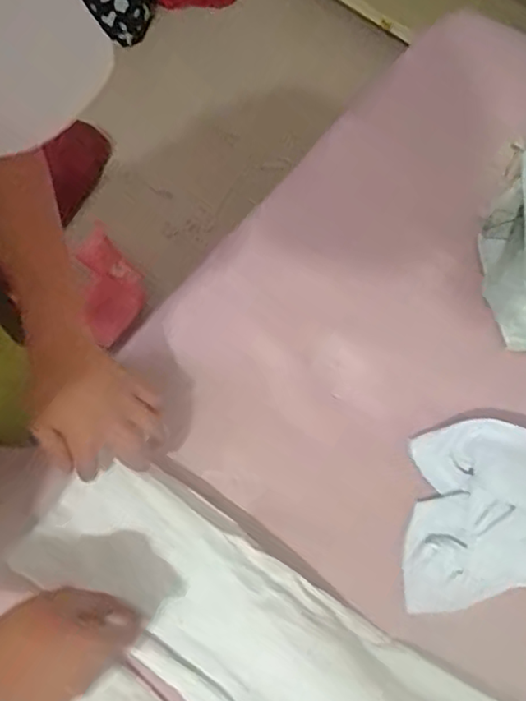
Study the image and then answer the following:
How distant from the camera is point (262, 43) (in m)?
1.71

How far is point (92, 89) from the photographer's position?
42.2cm

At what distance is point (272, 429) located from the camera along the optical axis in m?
0.68

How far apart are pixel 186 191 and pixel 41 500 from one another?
41.95 inches

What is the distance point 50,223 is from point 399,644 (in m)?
0.51

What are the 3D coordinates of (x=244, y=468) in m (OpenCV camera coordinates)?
(-0.019, 0.128, 0.664)

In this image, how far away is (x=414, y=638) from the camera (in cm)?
60.3

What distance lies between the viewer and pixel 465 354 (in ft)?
2.24

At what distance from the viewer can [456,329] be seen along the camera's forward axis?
0.69 metres

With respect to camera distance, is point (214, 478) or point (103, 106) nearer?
point (214, 478)

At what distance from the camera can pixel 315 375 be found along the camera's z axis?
0.69m

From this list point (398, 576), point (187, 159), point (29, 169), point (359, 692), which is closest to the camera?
point (29, 169)

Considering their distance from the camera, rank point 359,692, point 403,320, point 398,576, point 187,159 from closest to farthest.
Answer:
point 359,692
point 398,576
point 403,320
point 187,159

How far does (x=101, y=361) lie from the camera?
55.8 centimetres

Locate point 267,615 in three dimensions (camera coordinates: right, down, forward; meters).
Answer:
(0.005, 0.245, 0.569)

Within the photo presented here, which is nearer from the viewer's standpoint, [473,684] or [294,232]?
[473,684]

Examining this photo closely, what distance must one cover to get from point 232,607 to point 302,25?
64.84 inches

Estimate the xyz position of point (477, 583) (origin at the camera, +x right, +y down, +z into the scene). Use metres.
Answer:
(0.217, 0.234, 0.608)

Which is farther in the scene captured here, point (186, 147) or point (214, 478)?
point (186, 147)

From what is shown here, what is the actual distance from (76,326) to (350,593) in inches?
14.89

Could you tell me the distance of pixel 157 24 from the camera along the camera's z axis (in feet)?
5.61

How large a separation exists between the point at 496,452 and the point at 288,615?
266 millimetres

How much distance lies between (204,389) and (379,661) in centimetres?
32.7
